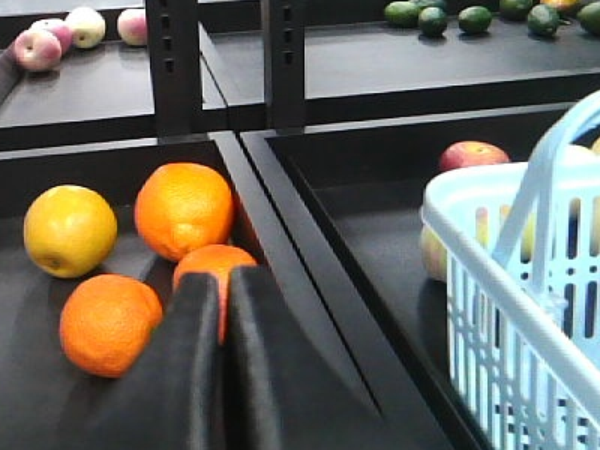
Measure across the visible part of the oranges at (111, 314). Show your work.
Real size ~ 7.3 cm
Edges: (79, 368), (133, 278)
Apparent size = sqrt((133 - 79)**2 + (368 - 278)**2) = 105 px
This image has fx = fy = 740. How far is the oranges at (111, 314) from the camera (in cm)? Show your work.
Depth = focal length * real size / apparent size = 740 * 7.3 / 105 = 51.4 cm
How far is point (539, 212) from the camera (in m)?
0.353
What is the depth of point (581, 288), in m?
0.533
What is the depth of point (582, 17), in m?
1.460
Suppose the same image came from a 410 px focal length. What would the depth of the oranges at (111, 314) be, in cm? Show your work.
Depth = focal length * real size / apparent size = 410 * 7.3 / 105 = 28.5 cm
